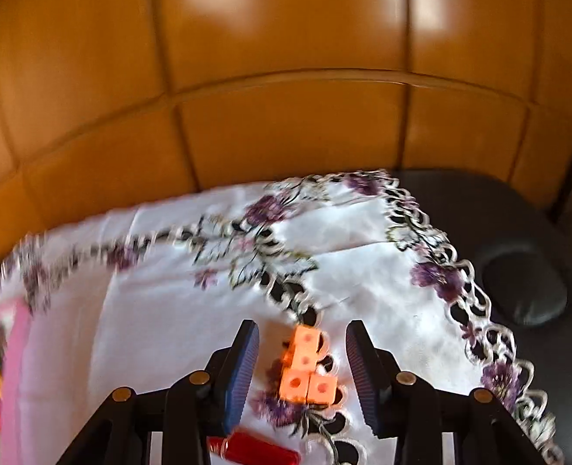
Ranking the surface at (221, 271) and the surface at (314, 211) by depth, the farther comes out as the surface at (314, 211).
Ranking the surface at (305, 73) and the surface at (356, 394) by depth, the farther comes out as the surface at (305, 73).
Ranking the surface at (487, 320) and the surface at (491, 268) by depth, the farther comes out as the surface at (491, 268).
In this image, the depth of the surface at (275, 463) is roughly 12.2cm.
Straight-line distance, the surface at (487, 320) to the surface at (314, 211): 24.6cm.
